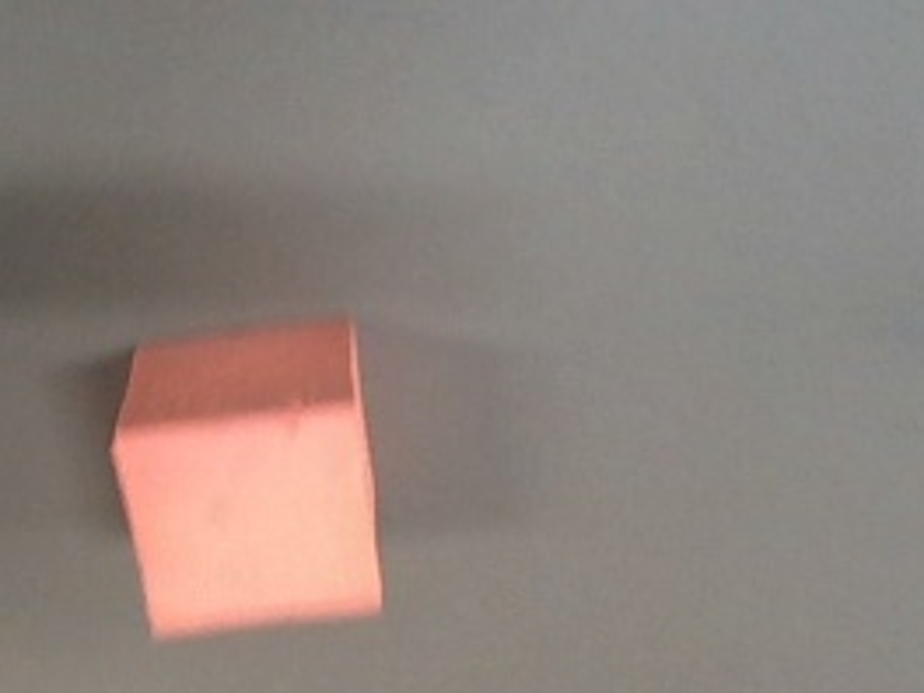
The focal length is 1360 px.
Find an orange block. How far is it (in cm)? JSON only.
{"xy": [239, 449], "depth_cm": 34.4}
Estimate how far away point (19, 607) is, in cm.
43.3
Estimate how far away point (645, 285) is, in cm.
38.5
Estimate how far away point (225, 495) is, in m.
0.349
